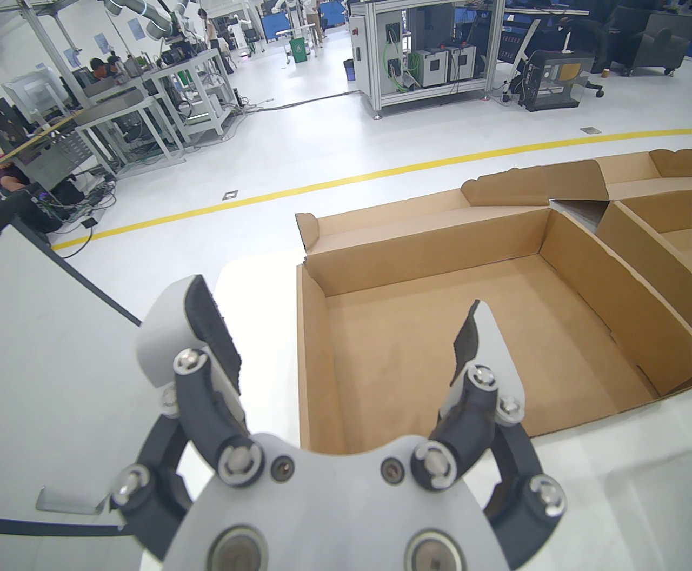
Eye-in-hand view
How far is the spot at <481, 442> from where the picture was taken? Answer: 0.07 meters
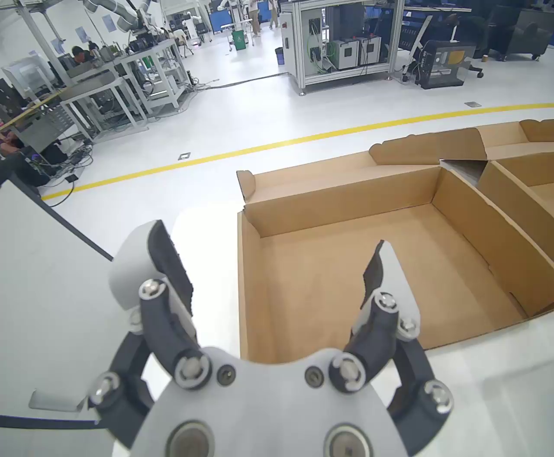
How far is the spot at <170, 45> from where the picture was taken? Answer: 3.21 meters
